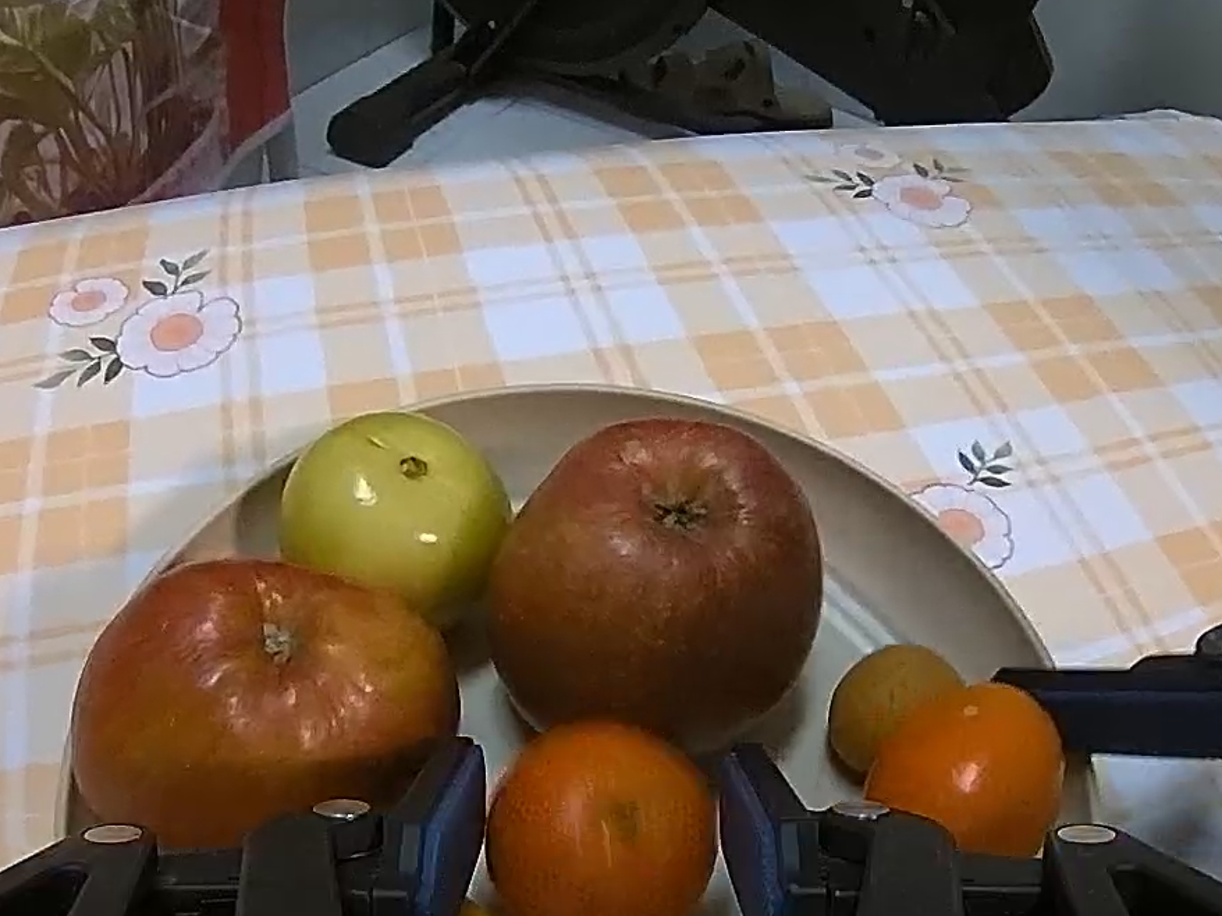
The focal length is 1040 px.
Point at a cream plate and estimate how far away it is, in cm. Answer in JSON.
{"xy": [954, 579], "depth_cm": 22.0}
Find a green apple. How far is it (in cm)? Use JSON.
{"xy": [397, 512], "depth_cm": 19.4}
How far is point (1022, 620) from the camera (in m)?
0.207
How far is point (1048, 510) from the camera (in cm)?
26.9
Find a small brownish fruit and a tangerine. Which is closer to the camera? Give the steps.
Small brownish fruit: at (884, 698), depth ≈ 19.1 cm
Tangerine: at (601, 837), depth ≈ 15.6 cm
Comparison: 15.6 < 19.1
Answer: tangerine
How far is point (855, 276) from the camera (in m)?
0.332
